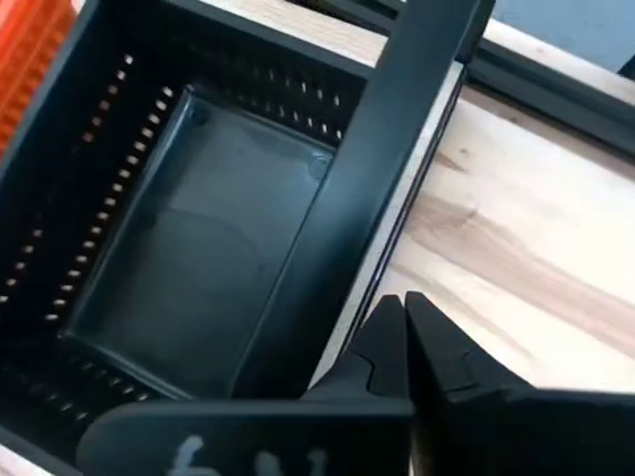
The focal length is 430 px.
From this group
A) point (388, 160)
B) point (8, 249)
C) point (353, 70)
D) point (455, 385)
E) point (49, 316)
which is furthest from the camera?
point (49, 316)

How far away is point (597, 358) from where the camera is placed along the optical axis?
21.5cm

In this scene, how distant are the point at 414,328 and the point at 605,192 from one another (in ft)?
0.664

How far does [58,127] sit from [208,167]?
78 millimetres

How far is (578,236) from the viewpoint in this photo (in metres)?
0.224

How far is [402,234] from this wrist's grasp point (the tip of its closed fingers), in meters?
0.139

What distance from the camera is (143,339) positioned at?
26.2 centimetres

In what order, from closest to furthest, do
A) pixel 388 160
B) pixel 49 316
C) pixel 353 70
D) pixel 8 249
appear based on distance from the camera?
pixel 388 160
pixel 353 70
pixel 8 249
pixel 49 316

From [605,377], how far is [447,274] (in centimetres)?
9.8

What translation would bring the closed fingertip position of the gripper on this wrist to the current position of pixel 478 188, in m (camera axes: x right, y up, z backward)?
(0.071, 0.048, -0.129)

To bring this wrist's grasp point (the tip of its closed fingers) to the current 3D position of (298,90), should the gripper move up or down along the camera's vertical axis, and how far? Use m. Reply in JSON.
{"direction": "up", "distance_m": 0.094}

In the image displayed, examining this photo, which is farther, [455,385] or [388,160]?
[388,160]

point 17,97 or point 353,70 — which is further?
point 17,97

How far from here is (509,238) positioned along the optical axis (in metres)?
0.231

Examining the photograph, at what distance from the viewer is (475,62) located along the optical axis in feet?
0.788

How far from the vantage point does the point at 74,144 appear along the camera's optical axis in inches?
9.04

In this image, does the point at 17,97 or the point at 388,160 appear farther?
the point at 17,97

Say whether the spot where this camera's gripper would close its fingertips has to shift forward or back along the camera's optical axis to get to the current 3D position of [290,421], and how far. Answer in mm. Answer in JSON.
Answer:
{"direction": "back", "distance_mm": 72}

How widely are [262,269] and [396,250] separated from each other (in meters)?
0.078

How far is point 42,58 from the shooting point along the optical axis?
0.243m

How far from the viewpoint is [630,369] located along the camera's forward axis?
8.33 inches

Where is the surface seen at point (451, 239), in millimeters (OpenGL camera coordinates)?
(76, -1, -236)

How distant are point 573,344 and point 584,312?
0.059 ft

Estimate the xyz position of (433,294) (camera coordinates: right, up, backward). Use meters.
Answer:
(0.065, -0.031, -0.235)

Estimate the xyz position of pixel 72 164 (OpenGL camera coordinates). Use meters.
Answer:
(-0.127, 0.038, -0.233)

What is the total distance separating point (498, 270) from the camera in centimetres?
23.0

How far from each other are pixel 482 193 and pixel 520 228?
28 millimetres
